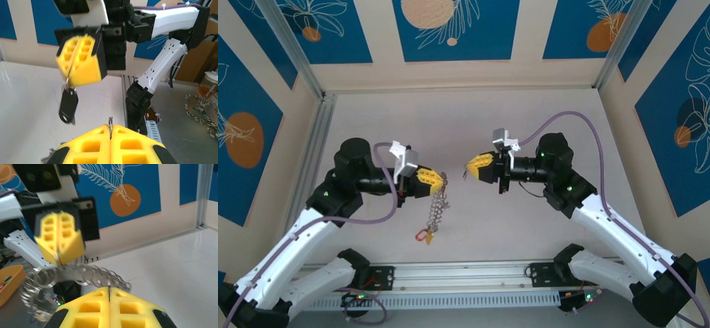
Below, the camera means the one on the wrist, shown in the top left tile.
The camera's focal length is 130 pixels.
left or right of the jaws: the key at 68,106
I'd say left.

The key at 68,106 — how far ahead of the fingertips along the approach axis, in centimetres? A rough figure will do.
Around 5 cm to go.

